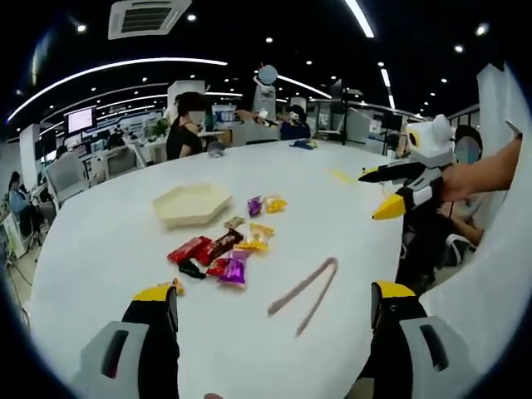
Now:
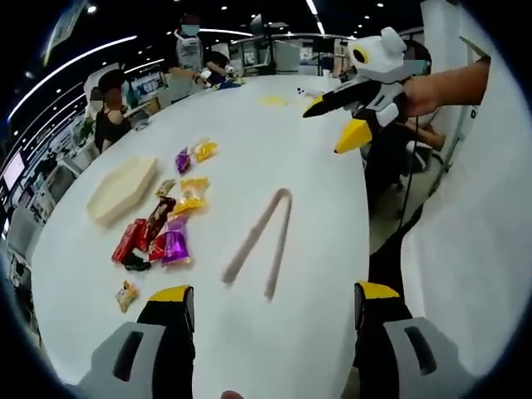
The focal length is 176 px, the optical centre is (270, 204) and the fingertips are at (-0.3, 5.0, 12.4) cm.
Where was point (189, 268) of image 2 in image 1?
[241, 291]
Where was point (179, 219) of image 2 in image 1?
[243, 253]
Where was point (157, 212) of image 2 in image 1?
[224, 239]
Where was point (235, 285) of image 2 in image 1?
[275, 317]
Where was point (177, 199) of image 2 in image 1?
[245, 237]
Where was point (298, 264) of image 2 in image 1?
[328, 317]
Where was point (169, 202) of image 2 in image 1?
[236, 235]
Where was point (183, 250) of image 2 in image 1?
[241, 277]
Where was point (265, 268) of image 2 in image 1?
[303, 312]
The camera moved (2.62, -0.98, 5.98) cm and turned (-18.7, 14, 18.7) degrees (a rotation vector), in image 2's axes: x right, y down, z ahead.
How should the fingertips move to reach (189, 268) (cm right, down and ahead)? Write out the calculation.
Same point in image 1: (241, 291)
Lens distortion: too large to triangulate
Depth ≈ 17.9 cm
Right of the camera ≈ -9.5 cm
Down from the camera ≈ 7.4 cm
Offset = (right, down, depth) - fingertips = (-9.5, 7.4, 17.9) - (-0.3, 5.0, 12.4) = (-9.2, 2.4, 5.5) cm
Between the fingers? no
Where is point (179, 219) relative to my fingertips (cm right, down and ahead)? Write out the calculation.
Same point in image 1: (243, 253)
Lens distortion: too large to triangulate
Depth ≈ 21.7 cm
Right of the camera ≈ -12.5 cm
Down from the camera ≈ 2.1 cm
Offset = (right, down, depth) - fingertips = (-12.5, 2.1, 21.7) - (-0.3, 5.0, 12.4) = (-12.2, -2.9, 9.3) cm
Between the fingers? no
